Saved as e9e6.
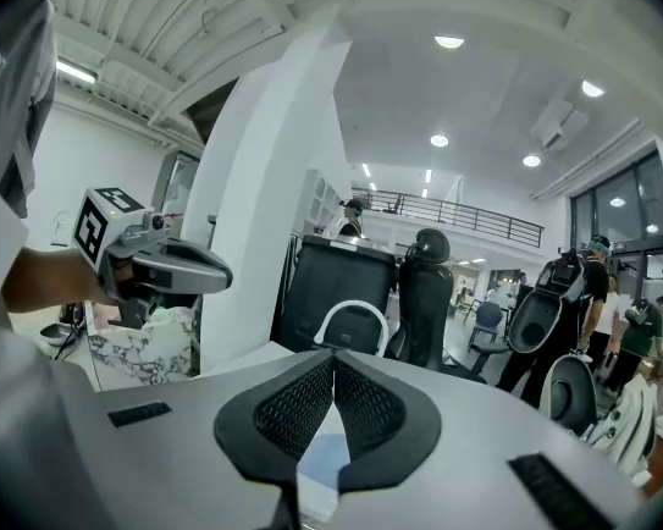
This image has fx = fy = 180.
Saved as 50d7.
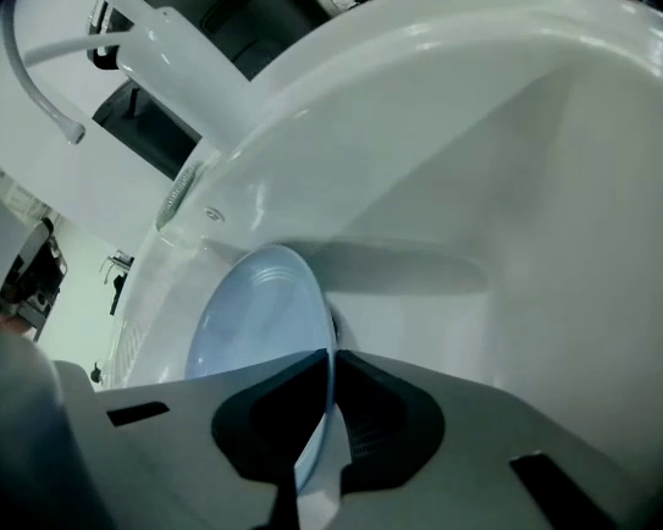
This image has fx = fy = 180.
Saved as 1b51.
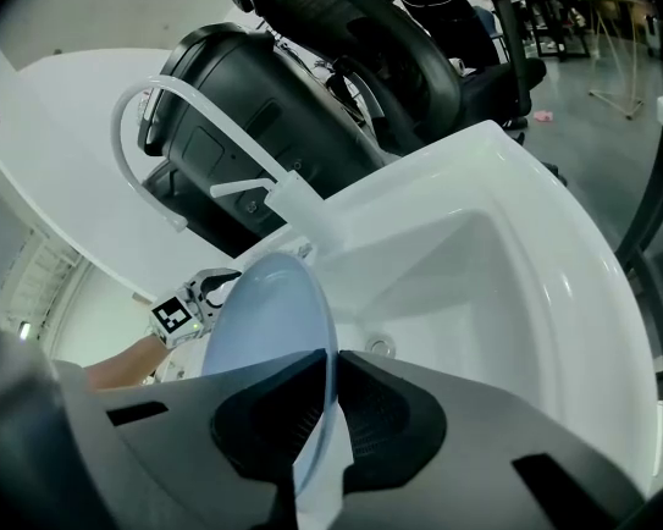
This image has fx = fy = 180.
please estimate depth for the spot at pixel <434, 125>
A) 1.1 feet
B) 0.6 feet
A
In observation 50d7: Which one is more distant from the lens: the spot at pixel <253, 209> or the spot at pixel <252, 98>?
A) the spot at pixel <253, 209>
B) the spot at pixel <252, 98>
A
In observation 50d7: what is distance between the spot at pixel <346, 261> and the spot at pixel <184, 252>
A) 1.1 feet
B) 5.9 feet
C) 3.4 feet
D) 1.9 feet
A
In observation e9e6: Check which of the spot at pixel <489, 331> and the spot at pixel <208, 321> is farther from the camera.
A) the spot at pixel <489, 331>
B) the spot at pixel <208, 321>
A
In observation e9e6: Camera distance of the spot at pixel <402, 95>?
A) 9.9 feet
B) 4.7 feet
A
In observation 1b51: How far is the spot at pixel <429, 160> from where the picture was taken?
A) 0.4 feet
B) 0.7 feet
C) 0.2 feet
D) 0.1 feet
B
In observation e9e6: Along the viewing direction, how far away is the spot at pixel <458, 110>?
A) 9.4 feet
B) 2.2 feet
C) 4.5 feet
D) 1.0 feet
A
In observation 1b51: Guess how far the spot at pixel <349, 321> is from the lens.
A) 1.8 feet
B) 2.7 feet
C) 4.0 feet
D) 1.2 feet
D
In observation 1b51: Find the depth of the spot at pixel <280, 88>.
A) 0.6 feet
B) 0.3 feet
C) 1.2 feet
C
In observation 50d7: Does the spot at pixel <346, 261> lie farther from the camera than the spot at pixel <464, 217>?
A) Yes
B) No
A
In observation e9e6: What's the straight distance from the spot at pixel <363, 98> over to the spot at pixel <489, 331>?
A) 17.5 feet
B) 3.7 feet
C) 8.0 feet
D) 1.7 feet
A
